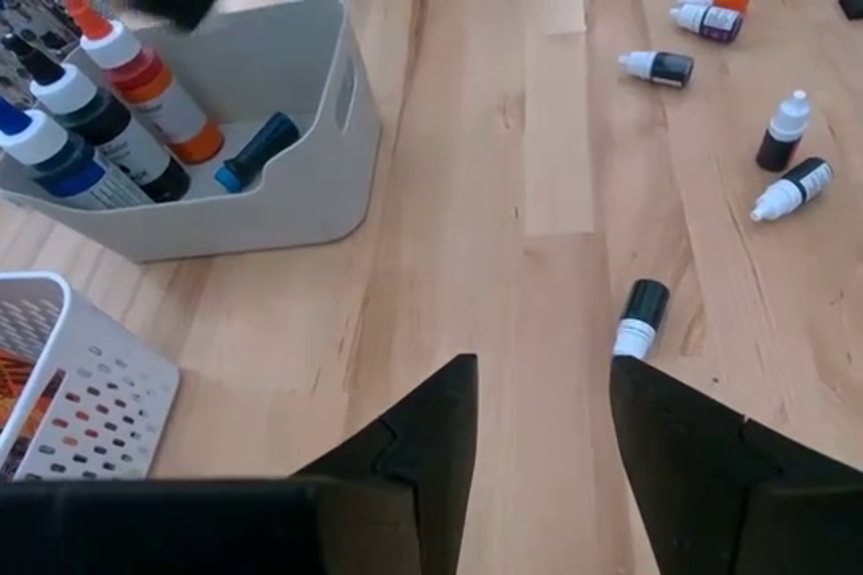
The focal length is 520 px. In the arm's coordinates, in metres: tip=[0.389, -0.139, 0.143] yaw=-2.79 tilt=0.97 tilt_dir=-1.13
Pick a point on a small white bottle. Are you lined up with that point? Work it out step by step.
Small white bottle: at (806, 181)
Going straight down, the gripper lands at: (566, 522)
Gap right in the image ~ 0.140 m
Gap up in the image ~ 0.159 m
Image right, in the arm's axes = (cos(yaw), sin(yaw)) = (cos(-2.79), sin(-2.79)) = (-0.939, -0.344)
Image up, in the arm's axes = (-sin(yaw), cos(yaw)) = (0.344, -0.939)
Move = gap right * image right + gap up * image up = 0.140 * (-0.939, -0.344) + 0.159 * (0.344, -0.939) = (-0.077, -0.197) m
New position = tip + move = (0.389, -0.139) + (-0.077, -0.197) = (0.312, -0.336) m
Length of the move = sqrt((-0.077)**2 + (-0.197)**2) = 0.212 m
Lined up (within 0.02 m)? 0.212 >= 0.02, so no
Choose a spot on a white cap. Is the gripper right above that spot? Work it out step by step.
White cap: at (35, 144)
Going straight down, the gripper lands at: (566, 522)
Gap right in the image ~ -0.263 m
Gap up in the image ~ 0.172 m
Image right, in the arm's axes = (cos(yaw), sin(yaw)) = (cos(-2.79), sin(-2.79)) = (-0.939, -0.344)
Image up, in the arm's axes = (-sin(yaw), cos(yaw)) = (0.344, -0.939)
Move = gap right * image right + gap up * image up = -0.263 * (-0.939, -0.344) + 0.172 * (0.344, -0.939) = (0.306, -0.071) m
New position = tip + move = (0.389, -0.139) + (0.306, -0.071) = (0.695, -0.210) m
Length of the move = sqrt(0.306**2 + (-0.071)**2) = 0.314 m
Lined up (within 0.02 m)? 0.314 >= 0.02, so no
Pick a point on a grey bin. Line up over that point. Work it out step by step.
Grey bin: at (269, 61)
Going straight down, the gripper lands at: (566, 522)
Gap right in the image ~ -0.181 m
Gap up in the image ~ 0.287 m
Image right, in the arm's axes = (cos(yaw), sin(yaw)) = (cos(-2.79), sin(-2.79)) = (-0.939, -0.344)
Image up, in the arm's axes = (-sin(yaw), cos(yaw)) = (0.344, -0.939)
Move = gap right * image right + gap up * image up = -0.181 * (-0.939, -0.344) + 0.287 * (0.344, -0.939) = (0.269, -0.207) m
New position = tip + move = (0.389, -0.139) + (0.269, -0.207) = (0.658, -0.346) m
Length of the move = sqrt(0.269**2 + (-0.207)**2) = 0.339 m
Lined up before the move (within 0.02 m)? 0.339 >= 0.02, so no
